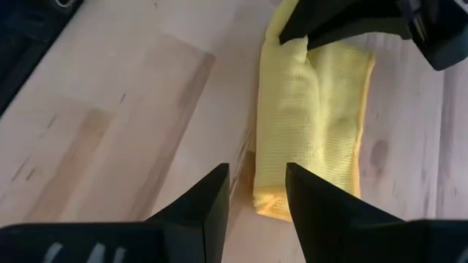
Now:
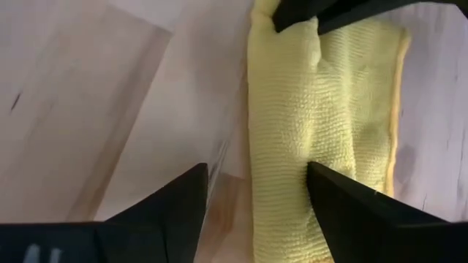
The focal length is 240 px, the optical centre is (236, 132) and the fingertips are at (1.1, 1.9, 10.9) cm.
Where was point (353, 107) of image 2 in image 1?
[331, 103]
